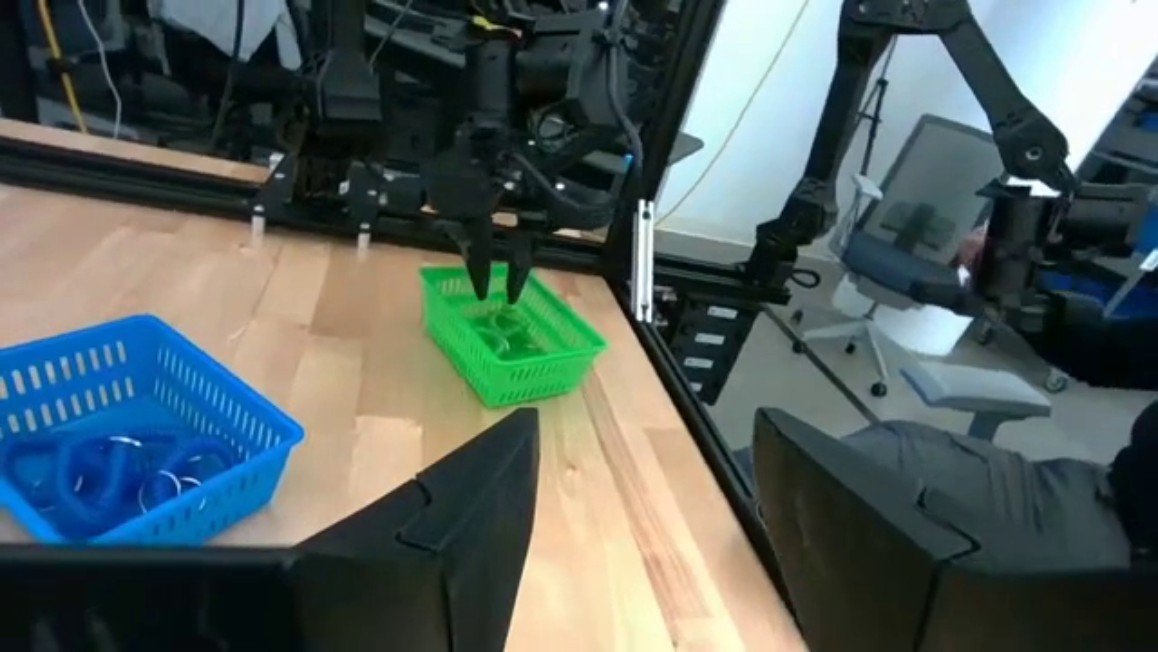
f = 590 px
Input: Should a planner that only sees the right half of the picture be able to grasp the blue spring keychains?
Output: No
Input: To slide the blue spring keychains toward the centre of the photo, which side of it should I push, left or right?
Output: Left
